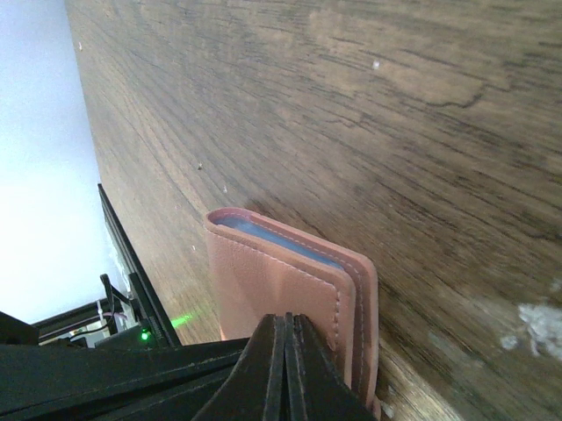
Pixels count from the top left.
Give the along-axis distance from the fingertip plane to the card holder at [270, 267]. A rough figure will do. approximately 11 mm
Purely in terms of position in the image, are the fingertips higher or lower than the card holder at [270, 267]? lower
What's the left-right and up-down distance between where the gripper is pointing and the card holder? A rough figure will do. left 4 mm, then up 15 mm
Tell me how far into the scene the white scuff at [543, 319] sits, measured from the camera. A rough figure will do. approximately 57 mm
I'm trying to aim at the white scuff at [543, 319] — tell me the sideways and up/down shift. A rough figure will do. right 43 mm, then up 31 mm
